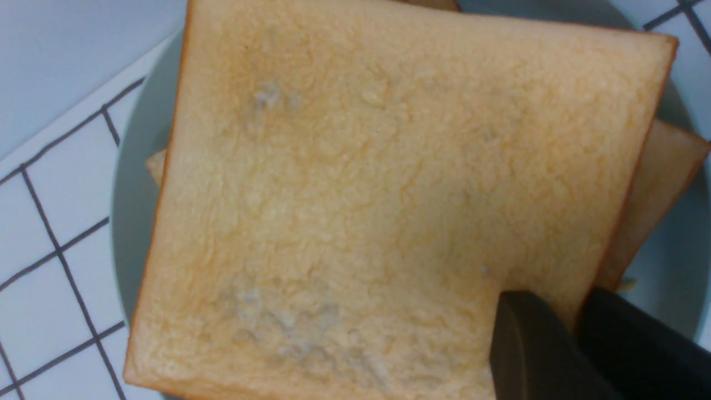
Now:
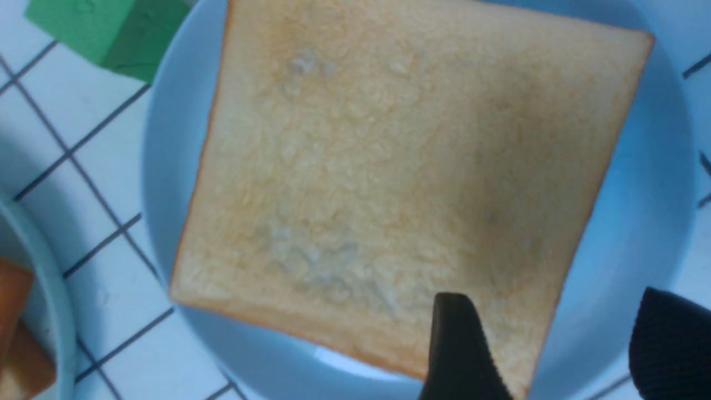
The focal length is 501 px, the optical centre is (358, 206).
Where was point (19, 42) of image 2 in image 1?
out of view
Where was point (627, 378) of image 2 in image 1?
on the gripper
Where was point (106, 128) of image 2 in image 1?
out of view
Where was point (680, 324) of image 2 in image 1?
on the gripper
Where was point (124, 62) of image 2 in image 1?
out of view
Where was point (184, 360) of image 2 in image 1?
out of view
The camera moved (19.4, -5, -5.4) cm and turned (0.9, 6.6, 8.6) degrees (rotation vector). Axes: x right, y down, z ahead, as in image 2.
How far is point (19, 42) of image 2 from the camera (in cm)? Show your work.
In image 1: out of view, so can't triangulate
Depth by eye ≈ 21.7 cm
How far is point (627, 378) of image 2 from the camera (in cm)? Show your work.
In image 1: it moves with the camera, so can't triangulate
Depth by eye ≈ 11.2 cm
